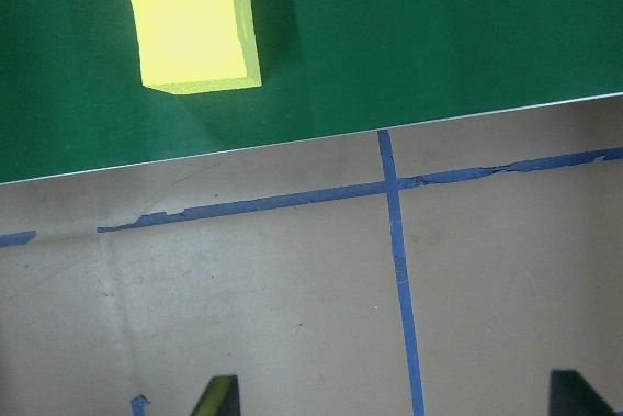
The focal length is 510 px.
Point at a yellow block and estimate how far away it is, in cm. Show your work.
Location: (193, 19)
Endpoints: (137, 38), (252, 22)
Apparent size = sqrt((252 - 137)^2 + (38 - 22)^2) = 116 px
Physical size: about 7.2 cm
Depth = focal length * physical size / apparent size = 510 * 7.2 / 116 = 31.7 cm
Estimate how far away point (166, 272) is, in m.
0.439
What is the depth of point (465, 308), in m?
0.451
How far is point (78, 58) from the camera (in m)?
0.350
